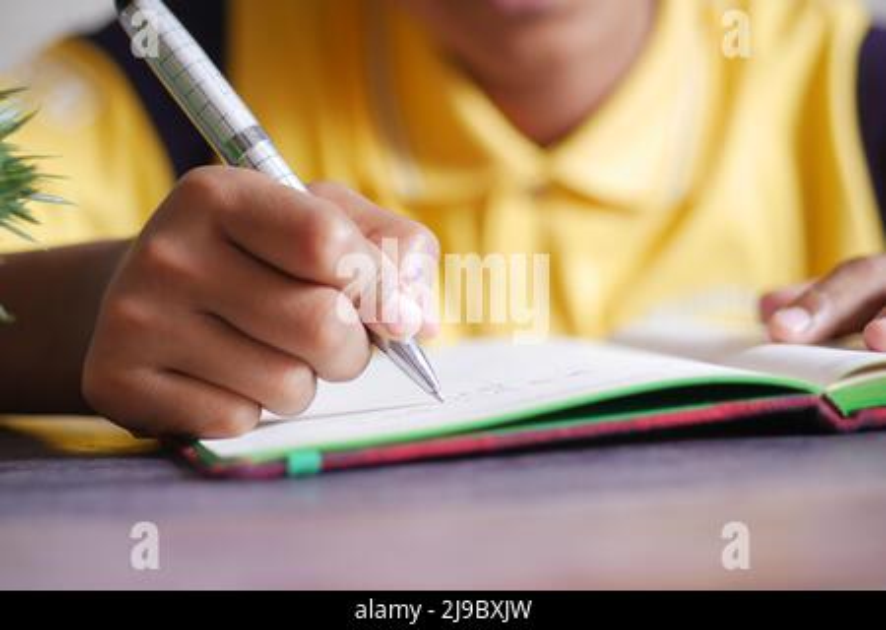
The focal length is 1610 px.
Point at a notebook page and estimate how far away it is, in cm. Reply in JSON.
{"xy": [465, 392], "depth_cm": 37.1}
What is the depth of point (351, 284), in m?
0.345
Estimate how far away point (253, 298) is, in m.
0.350
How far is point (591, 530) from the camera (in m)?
0.290
